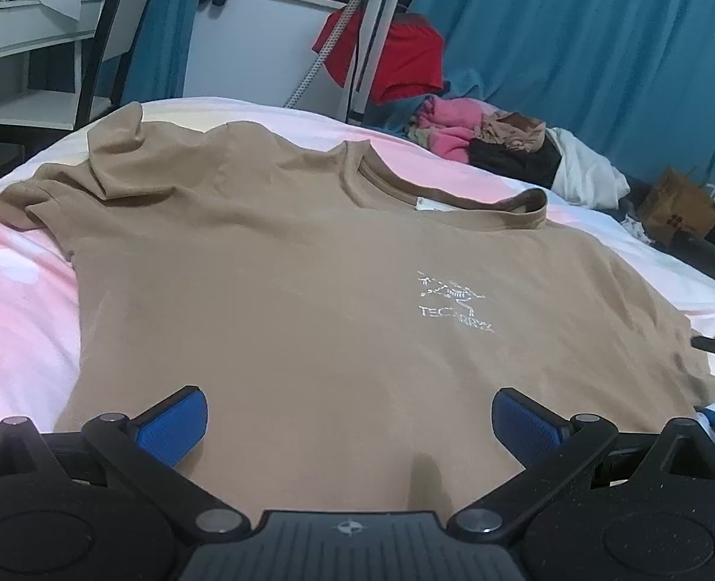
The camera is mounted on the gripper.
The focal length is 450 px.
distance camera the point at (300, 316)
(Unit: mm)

269

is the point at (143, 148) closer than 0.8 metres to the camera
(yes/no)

Yes.

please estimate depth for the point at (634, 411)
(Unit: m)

0.274

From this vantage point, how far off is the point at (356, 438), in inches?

8.2

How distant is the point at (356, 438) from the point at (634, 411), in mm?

214

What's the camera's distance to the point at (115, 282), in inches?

9.5

